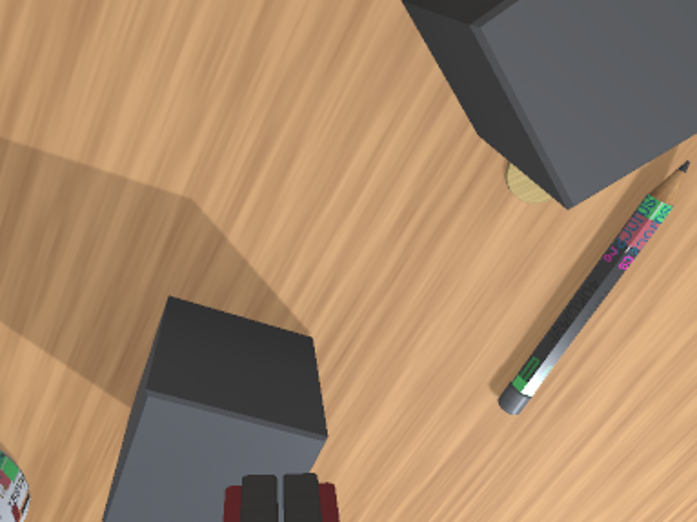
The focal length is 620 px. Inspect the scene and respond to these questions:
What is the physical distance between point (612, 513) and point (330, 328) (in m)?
0.17

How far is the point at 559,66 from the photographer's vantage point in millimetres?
130

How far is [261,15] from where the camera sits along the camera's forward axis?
17.7 centimetres

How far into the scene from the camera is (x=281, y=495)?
188 millimetres

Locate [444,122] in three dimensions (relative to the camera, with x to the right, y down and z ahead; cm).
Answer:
(2.9, -4.3, 19.9)

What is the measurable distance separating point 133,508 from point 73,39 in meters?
0.14

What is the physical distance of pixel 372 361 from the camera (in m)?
0.24

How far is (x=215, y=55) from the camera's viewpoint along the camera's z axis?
0.18 m

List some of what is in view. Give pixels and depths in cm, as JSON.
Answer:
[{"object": "pencil", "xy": [592, 291], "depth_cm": 22.6}, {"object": "block", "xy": [213, 421], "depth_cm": 17.2}]

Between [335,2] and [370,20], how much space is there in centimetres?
1.1

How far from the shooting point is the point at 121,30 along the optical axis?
17.3 cm

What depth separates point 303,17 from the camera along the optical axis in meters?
0.18

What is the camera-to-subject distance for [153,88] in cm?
18.1

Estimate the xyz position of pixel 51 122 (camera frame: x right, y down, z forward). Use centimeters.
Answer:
(-9.0, -4.2, 18.1)
